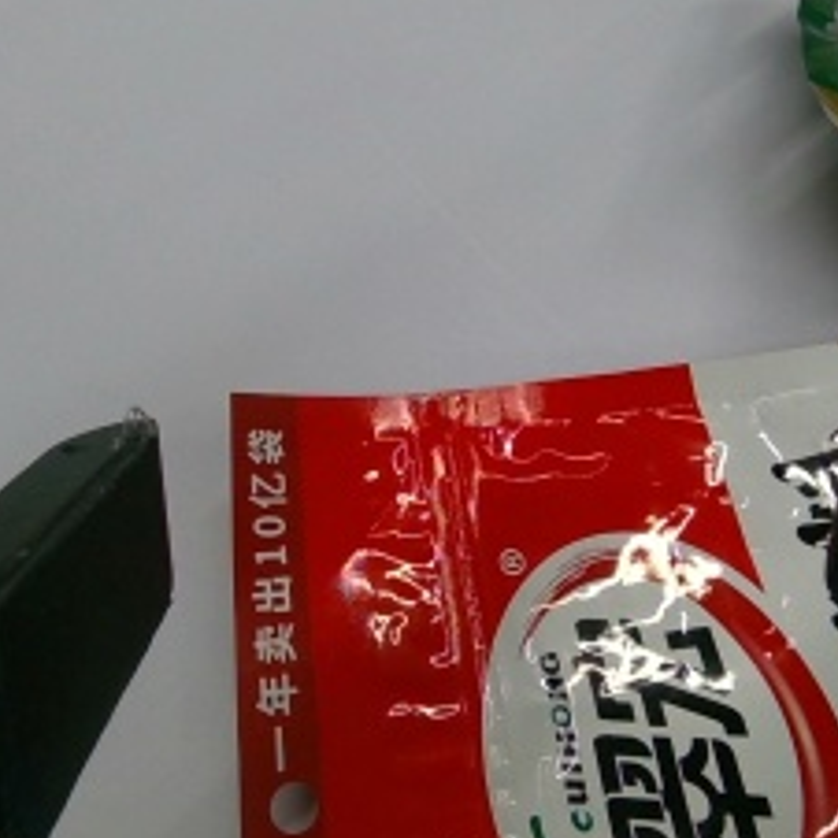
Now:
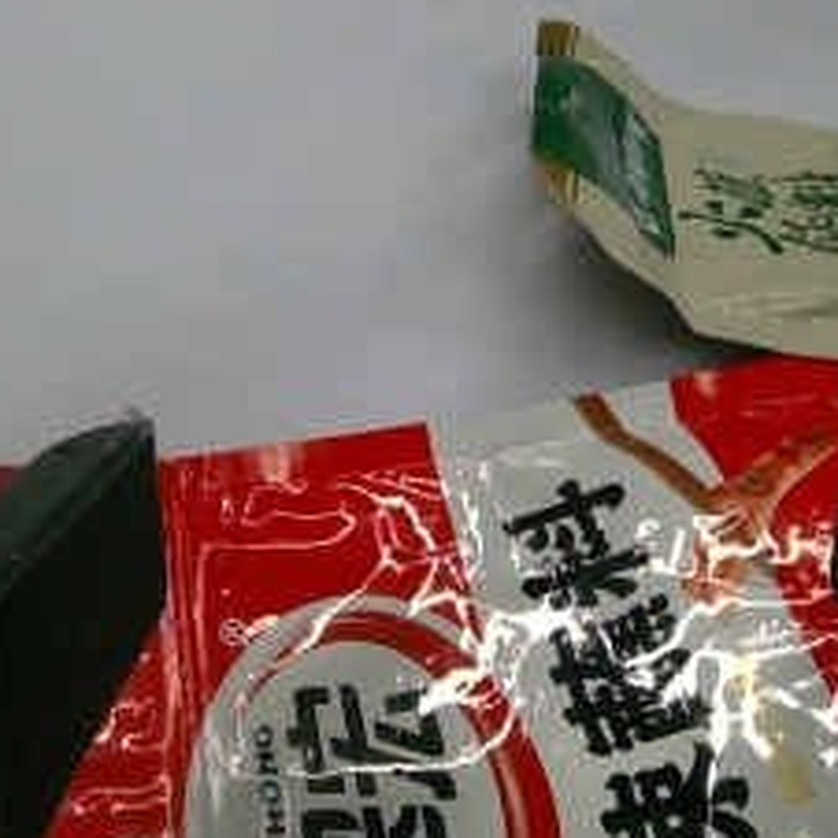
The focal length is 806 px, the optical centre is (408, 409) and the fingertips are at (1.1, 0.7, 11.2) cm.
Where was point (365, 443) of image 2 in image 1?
[624, 383]
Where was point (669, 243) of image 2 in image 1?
out of view
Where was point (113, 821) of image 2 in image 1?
[418, 731]
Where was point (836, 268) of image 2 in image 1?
out of view
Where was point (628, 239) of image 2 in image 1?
out of view
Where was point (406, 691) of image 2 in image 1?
[688, 628]
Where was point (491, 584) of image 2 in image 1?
[763, 526]
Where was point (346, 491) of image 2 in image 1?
[609, 430]
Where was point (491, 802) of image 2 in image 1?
[781, 740]
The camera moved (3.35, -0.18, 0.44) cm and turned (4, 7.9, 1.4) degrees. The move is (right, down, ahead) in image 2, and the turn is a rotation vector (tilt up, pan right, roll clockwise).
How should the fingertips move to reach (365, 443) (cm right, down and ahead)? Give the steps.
Same point in image 1: (624, 383)
Lens distortion: small
With the camera's turn undone = (624, 383) rotated by (-4, -7.9, -1.4) degrees = (508, 436)
Disparity in x = 508 - 365 = 143 px
Pixels from centre = 508 - 408 = 100 px
Depth = (focal length * move right - pixels from centre * move ahead) / disparity = (806 * 3.35 - 100 * 0.44) / 143 = (2700.1 - 44) / 143 = 2656.1 / 143 = 18.6 cm
Right of the camera = (x - centre x) * depth / focal length = (365 - 408) * 18.6 / 806 = -1.0 cm
Down from the camera = (y - centre y) * depth / focal length = (443 - 409) * 18.6 / 806 = 0.8 cm
Offset = (right, down, depth) - fingertips = (-1.0, 0.8, 18.6) - (1.1, 0.7, 11.2) = (-2.1, 0.1, 7.4) cm
Between the fingers? no
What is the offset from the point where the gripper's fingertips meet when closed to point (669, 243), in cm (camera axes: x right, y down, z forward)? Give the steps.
Same point in image 1: out of view, so can't triangulate
Depth by eye: about 21.2 cm
Right of the camera = (x - centre x) * depth / focal length = (669 - 408) * 21.2 / 806 = 6.9 cm
Down from the camera = (y - centre y) * depth / focal length = (243 - 409) * 21.2 / 806 = -4.4 cm
Offset = (right, down, depth) - fingertips = (6.9, -4.4, 21.2) - (1.1, 0.7, 11.2) = (5.8, -5.1, 10.0) cm
Between the fingers? no
